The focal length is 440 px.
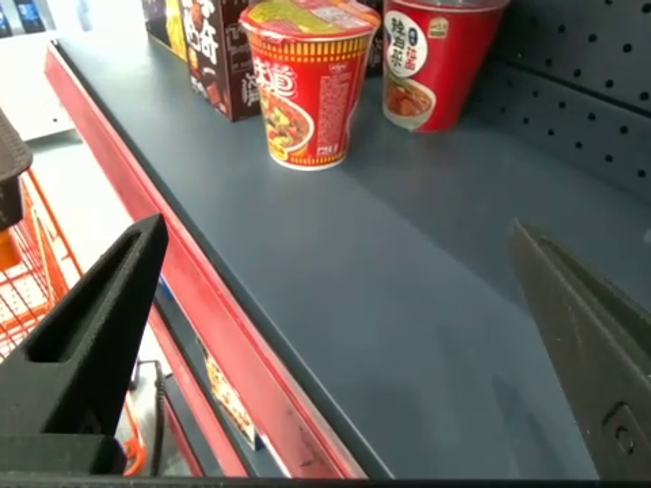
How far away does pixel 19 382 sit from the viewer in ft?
0.226

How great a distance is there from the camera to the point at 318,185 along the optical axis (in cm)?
31.8

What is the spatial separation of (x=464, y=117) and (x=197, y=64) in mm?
247

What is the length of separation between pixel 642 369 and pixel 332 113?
10.13 inches

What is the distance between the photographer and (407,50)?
34.9 cm

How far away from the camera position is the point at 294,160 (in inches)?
12.93

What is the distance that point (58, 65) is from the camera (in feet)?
1.463

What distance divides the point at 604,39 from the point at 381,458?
333 millimetres

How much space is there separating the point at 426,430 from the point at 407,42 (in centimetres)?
28.4

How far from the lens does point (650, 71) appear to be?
0.312m

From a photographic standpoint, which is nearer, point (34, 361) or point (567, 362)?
point (34, 361)

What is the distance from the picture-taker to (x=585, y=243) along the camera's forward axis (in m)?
0.288

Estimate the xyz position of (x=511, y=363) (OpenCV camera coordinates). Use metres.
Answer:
(0.089, 0.058, 0.216)

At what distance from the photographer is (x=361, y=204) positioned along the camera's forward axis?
11.96 inches

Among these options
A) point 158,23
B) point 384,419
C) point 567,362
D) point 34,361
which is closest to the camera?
point 34,361

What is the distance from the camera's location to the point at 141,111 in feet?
1.254

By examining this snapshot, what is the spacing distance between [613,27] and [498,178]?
130mm

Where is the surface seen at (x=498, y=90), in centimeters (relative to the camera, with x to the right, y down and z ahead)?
(15.7, -14.0, 40.6)

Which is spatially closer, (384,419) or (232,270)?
(384,419)

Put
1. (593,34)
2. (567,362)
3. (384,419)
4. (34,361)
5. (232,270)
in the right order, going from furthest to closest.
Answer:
(593,34) → (232,270) → (384,419) → (567,362) → (34,361)

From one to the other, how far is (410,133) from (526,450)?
0.268 m

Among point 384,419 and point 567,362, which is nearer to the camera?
point 567,362

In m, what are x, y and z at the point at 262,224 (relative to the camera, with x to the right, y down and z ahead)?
(-0.041, -0.012, 0.281)
